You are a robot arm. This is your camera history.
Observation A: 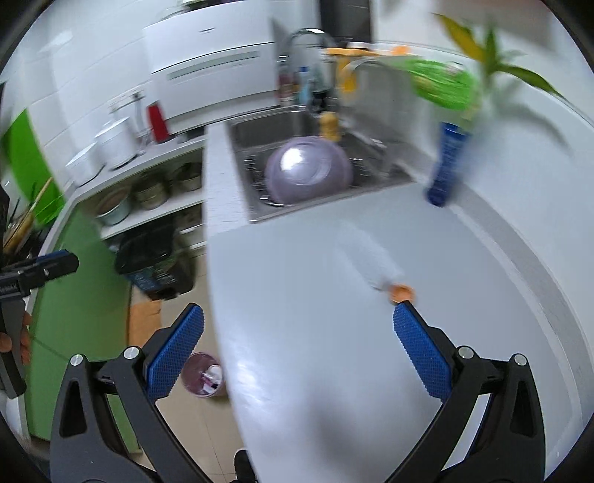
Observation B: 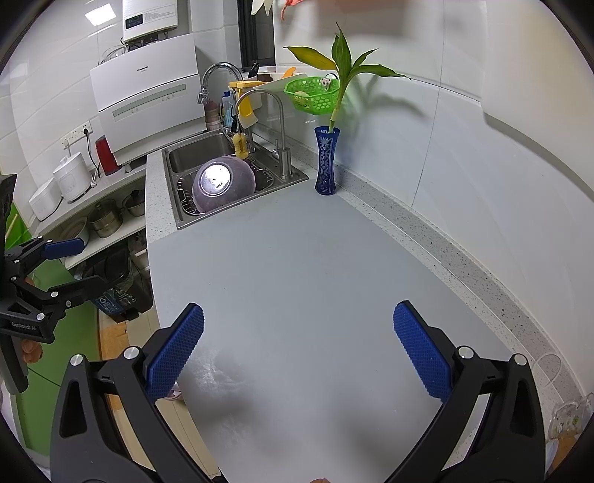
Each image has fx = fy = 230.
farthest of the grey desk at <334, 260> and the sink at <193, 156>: The sink
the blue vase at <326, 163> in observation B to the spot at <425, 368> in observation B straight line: 523 millimeters
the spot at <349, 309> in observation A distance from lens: 297 millimeters
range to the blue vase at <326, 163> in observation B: 535 millimeters
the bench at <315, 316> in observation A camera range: 295 millimeters
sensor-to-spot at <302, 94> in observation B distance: 454 millimeters
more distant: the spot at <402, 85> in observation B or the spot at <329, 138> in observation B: The spot at <329, 138> in observation B
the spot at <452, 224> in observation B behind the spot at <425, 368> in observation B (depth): 294 millimeters
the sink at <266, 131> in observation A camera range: 975 millimeters
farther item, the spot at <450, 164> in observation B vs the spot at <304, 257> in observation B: The spot at <304, 257> in observation B
